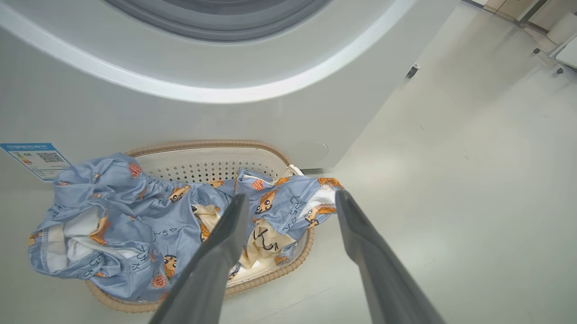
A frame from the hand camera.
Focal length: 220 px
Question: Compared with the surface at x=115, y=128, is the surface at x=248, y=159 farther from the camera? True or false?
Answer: true

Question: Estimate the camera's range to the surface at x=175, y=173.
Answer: 37.4 cm

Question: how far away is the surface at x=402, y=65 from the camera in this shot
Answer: 33.4 cm

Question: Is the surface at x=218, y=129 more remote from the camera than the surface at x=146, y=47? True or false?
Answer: true

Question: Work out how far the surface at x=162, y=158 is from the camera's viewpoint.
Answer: 33.8 cm

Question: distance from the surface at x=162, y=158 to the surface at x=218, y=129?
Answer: 9.5 cm

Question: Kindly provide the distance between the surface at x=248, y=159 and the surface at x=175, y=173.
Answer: 12.7 cm

